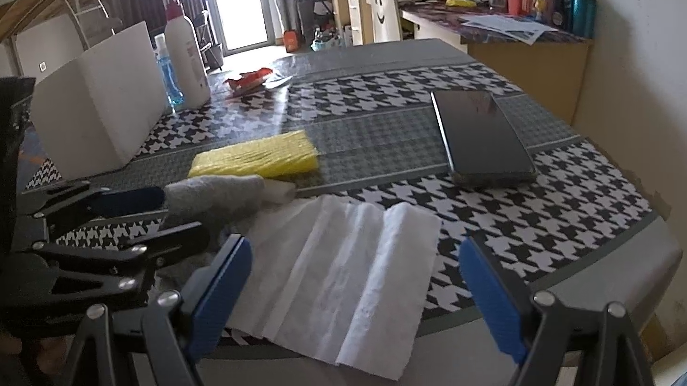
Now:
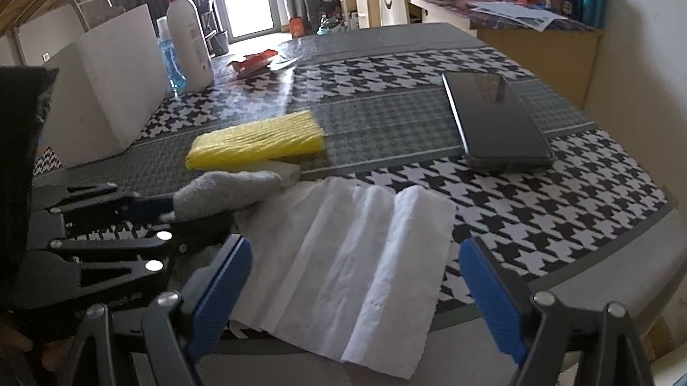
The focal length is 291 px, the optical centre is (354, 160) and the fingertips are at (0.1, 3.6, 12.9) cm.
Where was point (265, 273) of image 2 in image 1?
[264, 283]
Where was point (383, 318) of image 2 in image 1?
[373, 324]
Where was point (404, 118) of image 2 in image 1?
[394, 137]
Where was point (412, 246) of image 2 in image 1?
[400, 259]
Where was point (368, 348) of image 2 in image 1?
[359, 352]
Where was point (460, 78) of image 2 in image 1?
[448, 95]
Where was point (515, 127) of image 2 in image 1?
[500, 144]
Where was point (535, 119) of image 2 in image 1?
[520, 134]
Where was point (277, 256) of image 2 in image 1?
[275, 269]
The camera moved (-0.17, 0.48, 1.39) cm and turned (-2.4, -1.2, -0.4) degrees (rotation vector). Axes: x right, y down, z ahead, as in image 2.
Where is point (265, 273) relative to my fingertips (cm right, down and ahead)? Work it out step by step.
Same point in image 1: (264, 283)
Lens distortion: too large to triangulate
Depth ≈ 15.4 cm
Right of the camera ≈ -5.2 cm
Down from the camera ≈ 6.6 cm
Offset = (right, down, depth) − fingertips = (-5.2, 6.6, 15.4) − (0.1, 3.6, 12.9) = (-5.3, 3.0, 2.5) cm
Would closing now pinch that exact spot? no
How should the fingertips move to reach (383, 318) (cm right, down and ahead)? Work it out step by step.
Same point in image 1: (373, 324)
Lens distortion: too large to triangulate
Depth ≈ 12.4 cm
Right of the camera ≈ 1.4 cm
Down from the camera ≈ 7.6 cm
Offset = (right, down, depth) − fingertips = (1.4, 7.6, 12.4) − (0.1, 3.6, 12.9) = (1.3, 4.0, -0.5) cm
Would closing now pinch that exact spot? no
